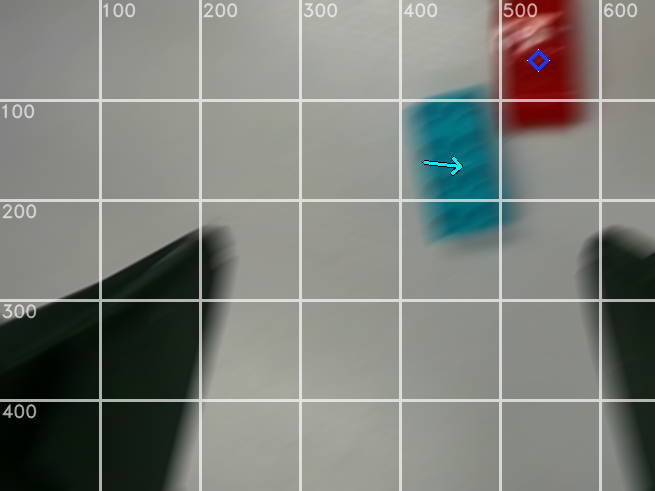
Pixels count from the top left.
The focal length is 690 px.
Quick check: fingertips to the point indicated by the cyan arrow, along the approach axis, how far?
11.3 cm
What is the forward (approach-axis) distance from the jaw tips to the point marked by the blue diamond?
14.5 cm
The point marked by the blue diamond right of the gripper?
Yes
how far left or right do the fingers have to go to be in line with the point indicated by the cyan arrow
Right 2.5 cm
